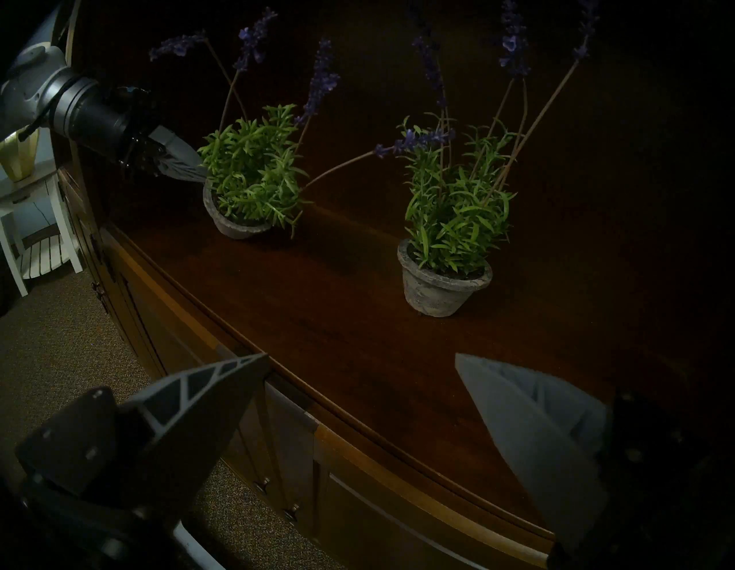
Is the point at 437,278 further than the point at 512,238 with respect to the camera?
No

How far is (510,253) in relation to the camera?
1.168 ft

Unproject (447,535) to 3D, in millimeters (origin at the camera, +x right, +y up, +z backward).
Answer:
(61, -183, -172)

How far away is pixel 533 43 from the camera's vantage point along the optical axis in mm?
233

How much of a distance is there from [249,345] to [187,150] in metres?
0.237

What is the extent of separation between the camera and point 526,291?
36.3cm

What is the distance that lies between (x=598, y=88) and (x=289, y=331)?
0.396 meters

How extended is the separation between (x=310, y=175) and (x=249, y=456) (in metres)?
0.478

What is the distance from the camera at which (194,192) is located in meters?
0.501

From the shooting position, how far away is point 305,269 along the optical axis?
1.123 ft

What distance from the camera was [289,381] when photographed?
0.228m

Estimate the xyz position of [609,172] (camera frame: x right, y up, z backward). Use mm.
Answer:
(265, 119, -253)

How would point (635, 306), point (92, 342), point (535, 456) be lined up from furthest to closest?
point (92, 342) > point (635, 306) > point (535, 456)

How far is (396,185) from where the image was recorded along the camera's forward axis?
0.405 metres

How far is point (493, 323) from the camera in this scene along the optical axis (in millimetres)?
305

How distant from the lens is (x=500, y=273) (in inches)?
14.69

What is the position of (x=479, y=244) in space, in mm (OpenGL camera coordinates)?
(98, 32, -229)

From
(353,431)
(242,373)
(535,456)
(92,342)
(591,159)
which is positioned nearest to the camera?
(535,456)

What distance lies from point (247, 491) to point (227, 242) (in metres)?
0.776

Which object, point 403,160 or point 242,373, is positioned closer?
point 242,373

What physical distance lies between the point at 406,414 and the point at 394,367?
0.142ft

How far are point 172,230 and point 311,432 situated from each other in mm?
352

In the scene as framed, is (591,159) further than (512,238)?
No
